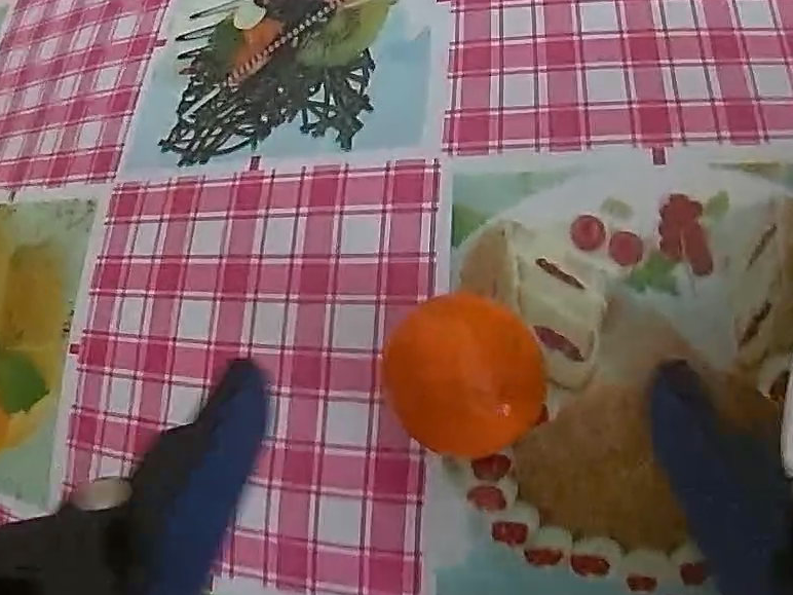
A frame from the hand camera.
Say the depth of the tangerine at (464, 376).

It's about 12.5 centimetres away.

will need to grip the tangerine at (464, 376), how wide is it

Around 3.5 centimetres, I'd say.

